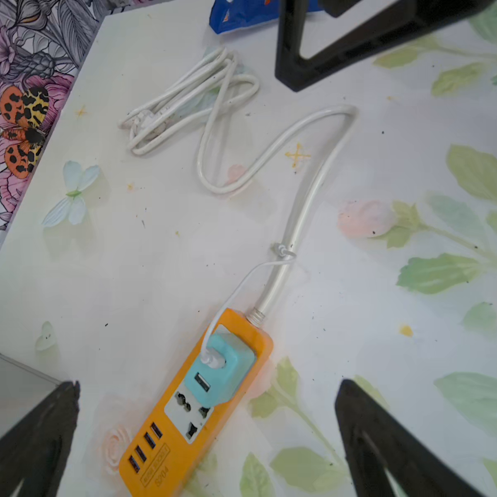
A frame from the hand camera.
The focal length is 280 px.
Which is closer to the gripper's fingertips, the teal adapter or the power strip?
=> the teal adapter
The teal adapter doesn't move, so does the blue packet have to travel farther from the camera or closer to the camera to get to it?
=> closer
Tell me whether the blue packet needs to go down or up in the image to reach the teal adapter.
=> down
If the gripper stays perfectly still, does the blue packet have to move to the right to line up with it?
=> no
